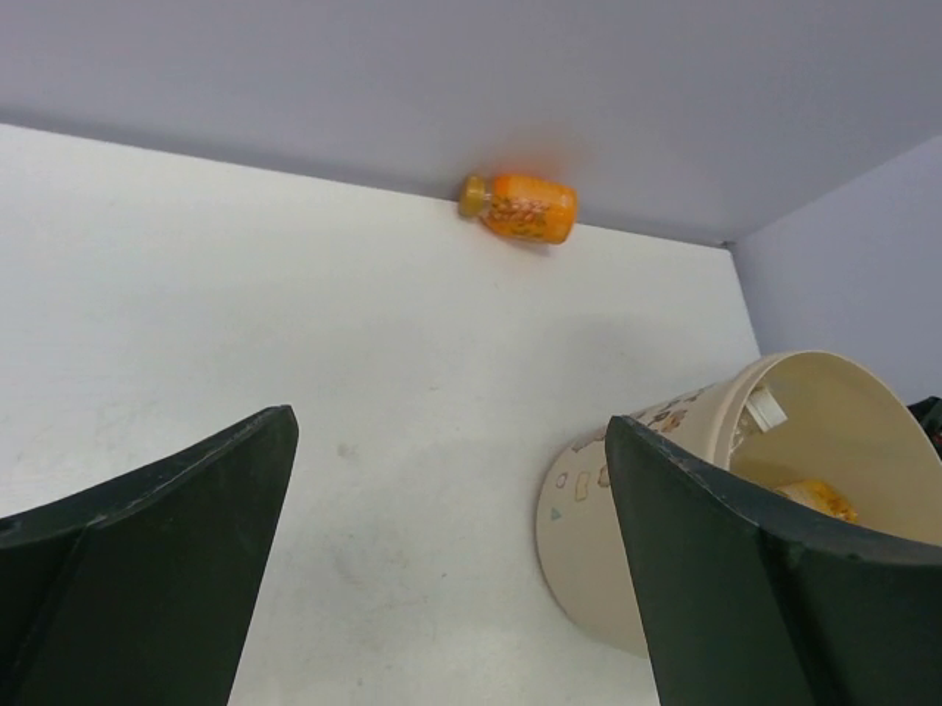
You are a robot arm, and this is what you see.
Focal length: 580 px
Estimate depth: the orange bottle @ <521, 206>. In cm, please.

Looking through the camera, the orange bottle @ <521, 206> is about 58.6 cm away.

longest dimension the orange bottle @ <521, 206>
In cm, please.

Measured end to end, the orange bottle @ <521, 206> is approximately 11.8 cm.

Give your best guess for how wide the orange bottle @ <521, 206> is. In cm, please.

The orange bottle @ <521, 206> is roughly 6.2 cm across.

